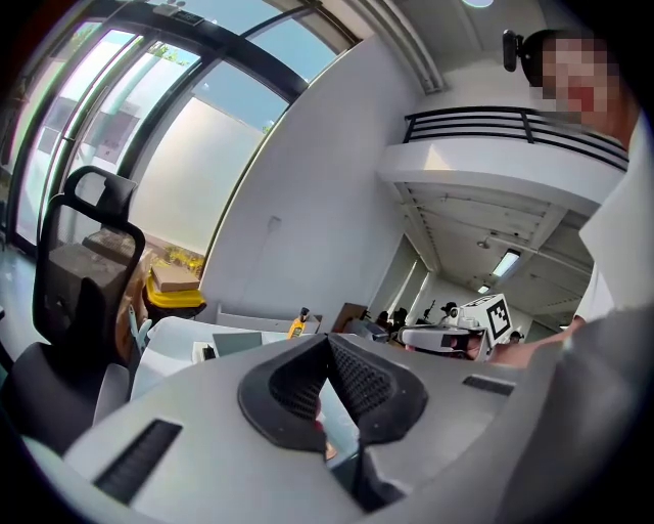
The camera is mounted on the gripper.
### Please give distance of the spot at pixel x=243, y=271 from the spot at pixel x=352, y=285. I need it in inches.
53.3 in.

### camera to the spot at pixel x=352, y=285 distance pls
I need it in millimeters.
2027 mm.

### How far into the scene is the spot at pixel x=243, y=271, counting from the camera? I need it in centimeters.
115.7 cm.

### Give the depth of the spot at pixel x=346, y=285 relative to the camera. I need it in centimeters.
196.4 cm.

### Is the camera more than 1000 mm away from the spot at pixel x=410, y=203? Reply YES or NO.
YES.

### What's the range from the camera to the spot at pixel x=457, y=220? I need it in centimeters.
202.4 cm.

